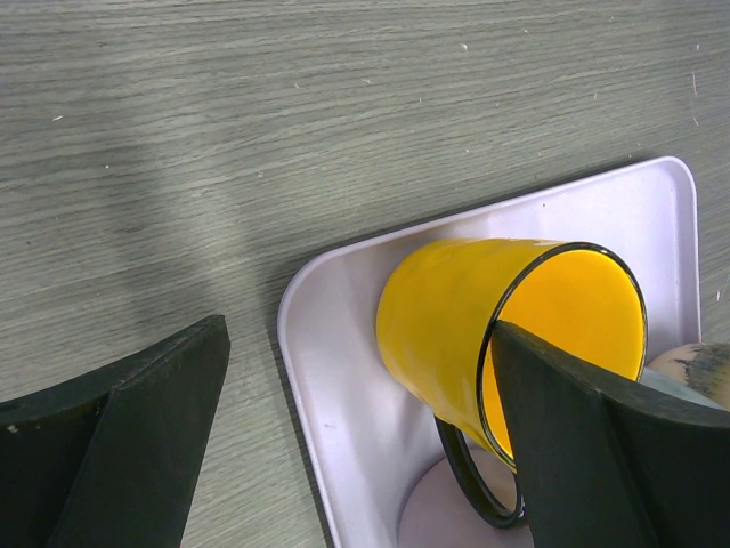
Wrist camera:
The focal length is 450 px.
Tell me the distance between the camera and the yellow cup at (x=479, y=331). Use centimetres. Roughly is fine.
about 15 cm
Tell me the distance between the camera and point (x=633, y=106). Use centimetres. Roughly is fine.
about 29 cm
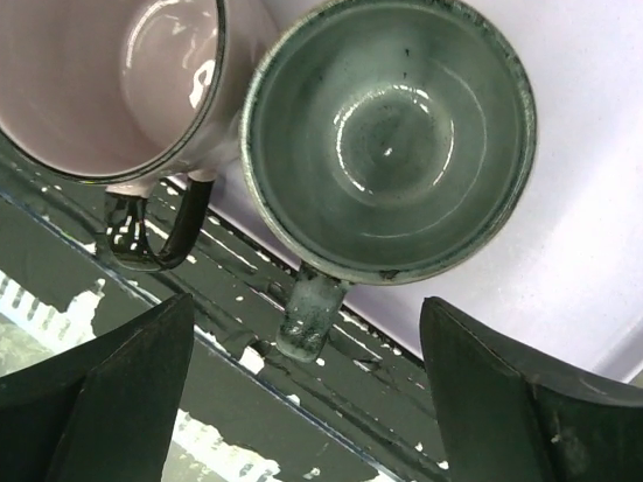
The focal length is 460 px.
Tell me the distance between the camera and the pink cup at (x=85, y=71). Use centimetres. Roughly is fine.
about 19 cm
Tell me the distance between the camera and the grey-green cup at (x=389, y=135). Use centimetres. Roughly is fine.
about 19 cm
